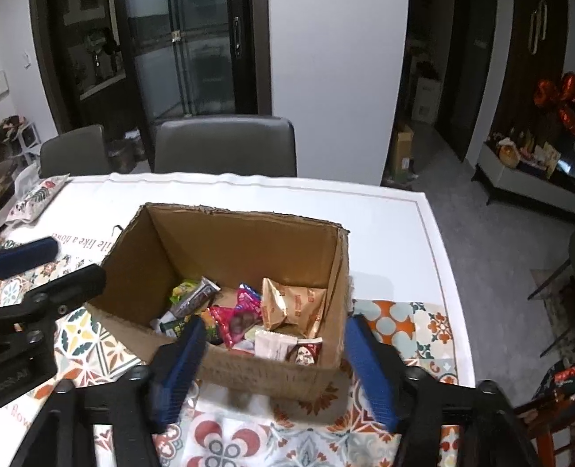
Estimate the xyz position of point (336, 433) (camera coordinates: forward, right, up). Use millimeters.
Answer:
(245, 59, -225)

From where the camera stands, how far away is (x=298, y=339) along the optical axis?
315 millimetres

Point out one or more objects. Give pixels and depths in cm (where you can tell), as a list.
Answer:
- tiled-pattern cloth [299,458]: 22.4 cm
- white table [383,215]: 51.6 cm
- snack bag [36,199]
- pink packet [239,317]: 32.6 cm

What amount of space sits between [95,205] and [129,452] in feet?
2.248

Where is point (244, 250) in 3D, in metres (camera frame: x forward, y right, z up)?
(0.315, -0.050, -0.020)

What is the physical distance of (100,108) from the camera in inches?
66.85

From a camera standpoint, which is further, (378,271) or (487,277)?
(487,277)

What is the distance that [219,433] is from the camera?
0.243m

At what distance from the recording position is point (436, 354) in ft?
1.011

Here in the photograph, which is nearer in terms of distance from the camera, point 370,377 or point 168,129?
point 370,377

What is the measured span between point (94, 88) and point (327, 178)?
2.066 meters

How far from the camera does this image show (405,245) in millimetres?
457

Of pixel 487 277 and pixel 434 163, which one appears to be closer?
pixel 487 277

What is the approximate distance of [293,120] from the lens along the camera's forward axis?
126.4 centimetres

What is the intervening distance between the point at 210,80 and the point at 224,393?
1435 mm

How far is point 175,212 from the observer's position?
291 millimetres

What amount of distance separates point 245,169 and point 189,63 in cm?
101.1

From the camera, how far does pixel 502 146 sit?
152.2 centimetres
